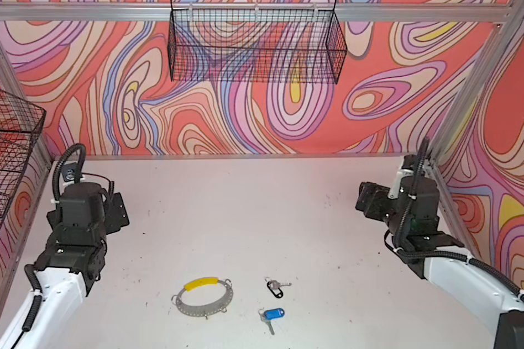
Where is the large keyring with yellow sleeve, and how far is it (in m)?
(206, 310), 0.917 m
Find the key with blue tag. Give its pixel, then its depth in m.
(277, 313), 0.918 m
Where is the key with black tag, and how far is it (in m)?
(274, 285), 0.962 m
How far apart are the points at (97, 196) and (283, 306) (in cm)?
51.0
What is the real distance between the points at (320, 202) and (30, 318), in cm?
82.9
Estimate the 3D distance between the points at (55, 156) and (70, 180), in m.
0.634
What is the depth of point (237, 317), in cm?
91.4
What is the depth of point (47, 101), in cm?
112.5
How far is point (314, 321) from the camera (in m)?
0.907
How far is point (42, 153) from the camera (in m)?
1.228
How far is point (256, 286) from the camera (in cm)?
96.1
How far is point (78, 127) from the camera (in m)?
1.193
